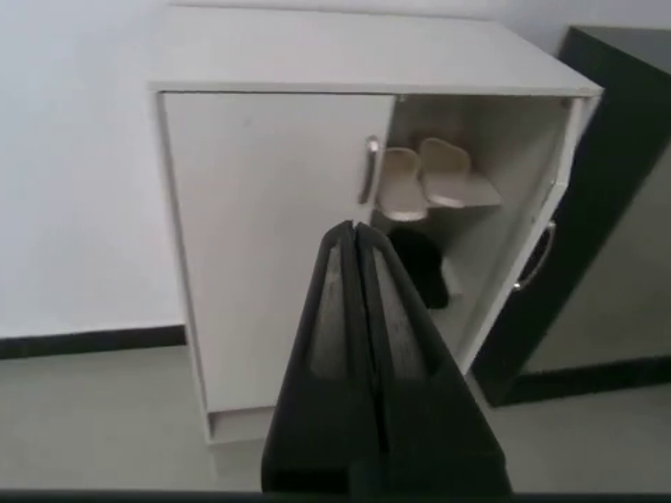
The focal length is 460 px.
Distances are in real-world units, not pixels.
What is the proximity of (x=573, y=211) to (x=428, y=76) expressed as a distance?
0.492 metres

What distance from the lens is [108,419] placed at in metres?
1.054

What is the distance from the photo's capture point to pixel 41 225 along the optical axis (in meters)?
0.906

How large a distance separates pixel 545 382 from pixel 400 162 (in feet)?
2.509

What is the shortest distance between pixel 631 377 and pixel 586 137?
2.706 feet

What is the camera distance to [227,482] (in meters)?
0.998

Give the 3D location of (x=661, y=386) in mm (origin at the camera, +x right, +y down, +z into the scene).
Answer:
(955, 396, 1363)

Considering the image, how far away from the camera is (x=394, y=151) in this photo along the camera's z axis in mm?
796

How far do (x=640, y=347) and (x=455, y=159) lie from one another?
786mm

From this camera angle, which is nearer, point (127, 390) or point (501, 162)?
point (501, 162)

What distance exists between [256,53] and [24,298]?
2.769ft

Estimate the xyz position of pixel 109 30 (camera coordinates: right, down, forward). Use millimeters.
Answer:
(-363, -355, 715)

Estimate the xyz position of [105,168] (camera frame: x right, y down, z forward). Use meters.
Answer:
(-0.445, -0.160, 0.859)

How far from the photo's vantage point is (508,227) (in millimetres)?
810

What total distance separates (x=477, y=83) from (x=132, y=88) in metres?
0.570

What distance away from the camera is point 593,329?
1.068 m

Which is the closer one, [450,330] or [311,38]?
[311,38]

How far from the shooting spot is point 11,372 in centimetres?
109.2

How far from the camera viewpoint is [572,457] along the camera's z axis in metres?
1.178

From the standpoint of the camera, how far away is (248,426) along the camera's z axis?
1.072 meters

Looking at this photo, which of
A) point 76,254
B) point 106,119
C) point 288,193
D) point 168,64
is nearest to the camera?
point 168,64

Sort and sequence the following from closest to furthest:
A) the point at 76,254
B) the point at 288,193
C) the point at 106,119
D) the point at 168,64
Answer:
the point at 168,64 → the point at 288,193 → the point at 106,119 → the point at 76,254

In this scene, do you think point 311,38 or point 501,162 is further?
point 501,162
